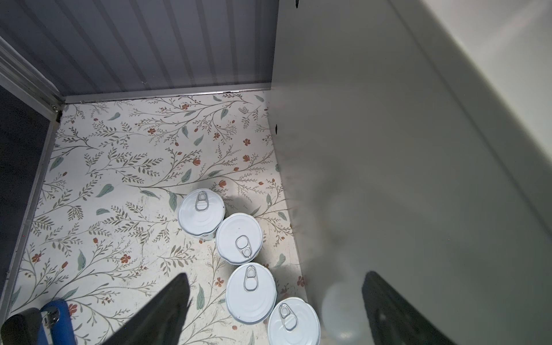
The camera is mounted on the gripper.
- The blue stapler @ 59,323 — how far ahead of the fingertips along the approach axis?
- ~106 millimetres
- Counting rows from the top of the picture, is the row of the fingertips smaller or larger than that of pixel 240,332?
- smaller
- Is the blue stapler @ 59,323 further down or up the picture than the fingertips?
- down
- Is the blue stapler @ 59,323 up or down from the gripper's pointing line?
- down
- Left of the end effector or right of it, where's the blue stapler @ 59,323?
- left
